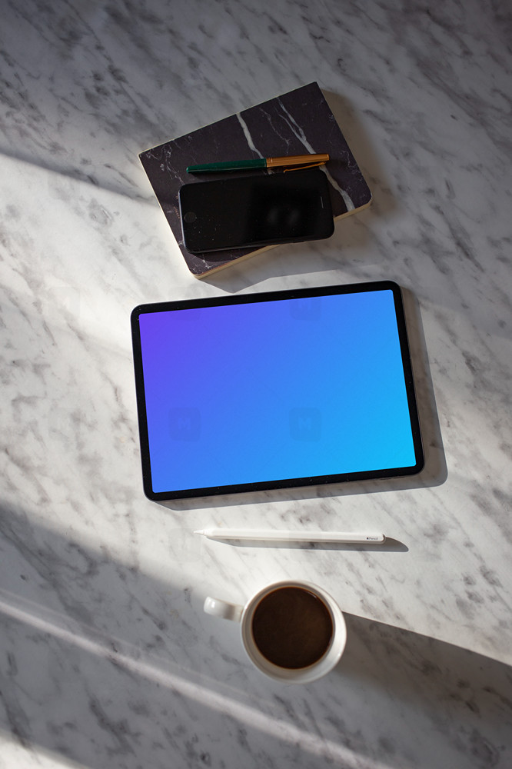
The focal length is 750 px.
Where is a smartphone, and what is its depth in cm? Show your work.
Position in the image: (256, 210)
Edge pixels: (181, 218), (330, 202)
Apparent size = √((330 - 181)² + (218 - 202)²) = 150 px
Real size ≈ 13.5 cm
Distance from the camera = focal length × real size / apparent size = 750 × 13.5 / 150 = 67.5 cm
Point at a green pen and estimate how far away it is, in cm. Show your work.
Position in the image: (260, 163)
Edge pixels: (187, 169), (328, 158)
Apparent size = √((328 - 187)² + (169 - 158)²) = 141 px
Real size ≈ 12.9 cm
Distance from the camera = focal length × real size / apparent size = 750 × 12.9 / 141 = 68.6 cm
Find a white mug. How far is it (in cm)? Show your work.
Position in the image: (288, 631)
Edge pixels: (205, 600), (344, 648)
Apparent size = √((344 - 205)² + (648 - 600)²) = 147 px
Real size ≈ 12.1 cm
Distance from the camera = focal length × real size / apparent size = 750 × 12.1 / 147 = 61.7 cm
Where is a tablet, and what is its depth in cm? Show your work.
Position in the image: (274, 390)
Edge pixels: (138, 404), (410, 378)
Apparent size = √((410 - 138)² + (404 - 378)²) = 273 px
Real size ≈ 24.6 cm
Distance from the camera = focal length × real size / apparent size = 750 × 24.6 / 273 = 67.6 cm
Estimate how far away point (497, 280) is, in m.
0.697
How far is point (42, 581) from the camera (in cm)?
66.8
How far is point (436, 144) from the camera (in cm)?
70.6
